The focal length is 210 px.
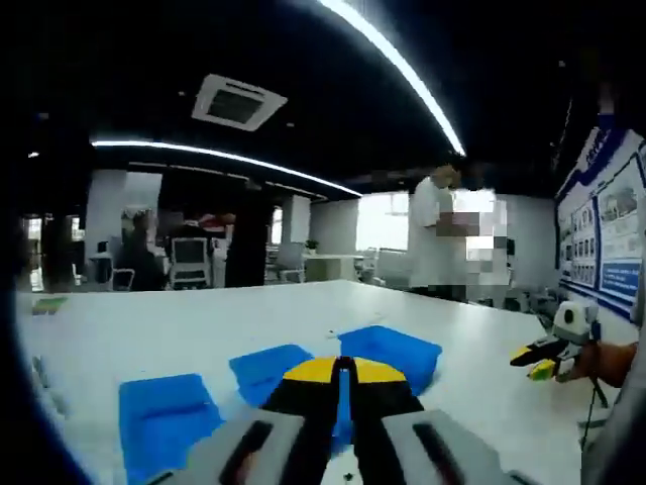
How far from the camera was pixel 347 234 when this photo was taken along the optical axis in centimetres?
543.5

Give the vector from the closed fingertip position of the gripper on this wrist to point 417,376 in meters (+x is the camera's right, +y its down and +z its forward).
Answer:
(0.128, 0.129, 0.159)

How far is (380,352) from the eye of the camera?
42.4 cm

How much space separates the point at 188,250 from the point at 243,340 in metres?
2.19

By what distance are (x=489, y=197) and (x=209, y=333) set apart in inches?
194.71

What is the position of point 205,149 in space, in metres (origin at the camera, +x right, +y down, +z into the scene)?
(-2.148, -1.833, 2.596)

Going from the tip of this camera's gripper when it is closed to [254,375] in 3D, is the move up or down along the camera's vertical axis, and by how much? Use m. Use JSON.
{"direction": "down", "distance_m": 0.120}

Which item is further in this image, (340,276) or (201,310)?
(340,276)

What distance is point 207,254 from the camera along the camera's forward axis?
85.38 inches

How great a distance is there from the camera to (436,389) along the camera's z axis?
0.28m

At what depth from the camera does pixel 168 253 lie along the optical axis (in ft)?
6.11

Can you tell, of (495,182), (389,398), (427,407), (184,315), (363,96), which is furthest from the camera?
(495,182)

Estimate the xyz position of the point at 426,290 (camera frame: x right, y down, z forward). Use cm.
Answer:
(47.9, 15.4, 107.4)

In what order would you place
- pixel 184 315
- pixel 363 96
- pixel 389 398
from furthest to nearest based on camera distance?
pixel 363 96 > pixel 184 315 > pixel 389 398

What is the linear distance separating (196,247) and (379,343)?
2386 millimetres

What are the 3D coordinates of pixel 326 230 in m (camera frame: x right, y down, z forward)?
(-0.304, -0.846, 5.744)

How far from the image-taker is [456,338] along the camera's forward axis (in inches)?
19.33

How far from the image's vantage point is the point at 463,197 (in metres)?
3.84

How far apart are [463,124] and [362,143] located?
1.61 m

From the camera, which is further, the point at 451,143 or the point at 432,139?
the point at 432,139

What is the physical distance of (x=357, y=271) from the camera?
4.59 metres

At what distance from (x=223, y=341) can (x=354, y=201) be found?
210.21 inches

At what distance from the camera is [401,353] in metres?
0.40

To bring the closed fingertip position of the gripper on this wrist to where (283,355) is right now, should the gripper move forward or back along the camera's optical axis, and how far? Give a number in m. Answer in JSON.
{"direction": "forward", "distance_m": 0.195}

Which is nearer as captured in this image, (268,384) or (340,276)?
(268,384)

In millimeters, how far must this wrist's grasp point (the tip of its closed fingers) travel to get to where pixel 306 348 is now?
340

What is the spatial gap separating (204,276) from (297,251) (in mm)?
1185
